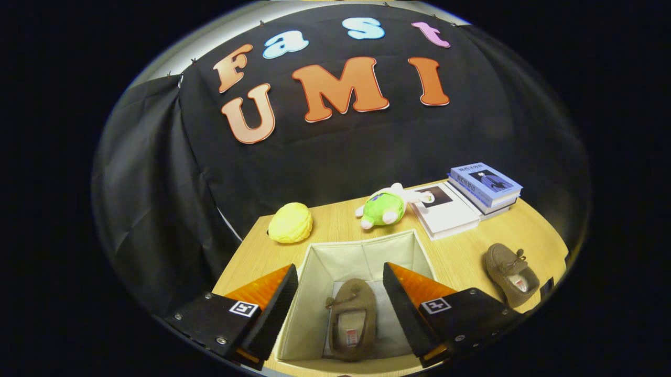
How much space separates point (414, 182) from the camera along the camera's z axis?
0.77 meters

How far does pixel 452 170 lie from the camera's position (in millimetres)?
542

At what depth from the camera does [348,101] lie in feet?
1.97

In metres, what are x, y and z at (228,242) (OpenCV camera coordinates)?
(-0.698, 0.339, 0.873)

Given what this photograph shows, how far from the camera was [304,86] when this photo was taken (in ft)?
1.85

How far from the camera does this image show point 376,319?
9.41 inches

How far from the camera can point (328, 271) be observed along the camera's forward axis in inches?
13.04

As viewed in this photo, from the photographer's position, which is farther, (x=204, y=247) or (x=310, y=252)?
(x=204, y=247)

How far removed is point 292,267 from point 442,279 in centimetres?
33.5

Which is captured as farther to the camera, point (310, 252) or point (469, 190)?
point (469, 190)

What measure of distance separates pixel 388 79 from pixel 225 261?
4.551 ft

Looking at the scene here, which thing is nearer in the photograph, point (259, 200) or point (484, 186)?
point (484, 186)

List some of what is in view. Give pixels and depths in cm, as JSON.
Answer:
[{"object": "open fabric storage box", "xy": [362, 250], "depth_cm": 28.4}, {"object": "yellow round plush", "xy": [290, 223], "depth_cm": 51.9}, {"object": "table", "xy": [461, 256], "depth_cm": 31.8}]

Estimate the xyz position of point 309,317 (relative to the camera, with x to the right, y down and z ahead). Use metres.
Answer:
(-0.049, 0.222, 0.201)

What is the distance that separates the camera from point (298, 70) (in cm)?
52.2

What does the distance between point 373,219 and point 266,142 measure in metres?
0.60

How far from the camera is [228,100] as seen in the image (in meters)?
0.57

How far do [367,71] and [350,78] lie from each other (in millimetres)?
82
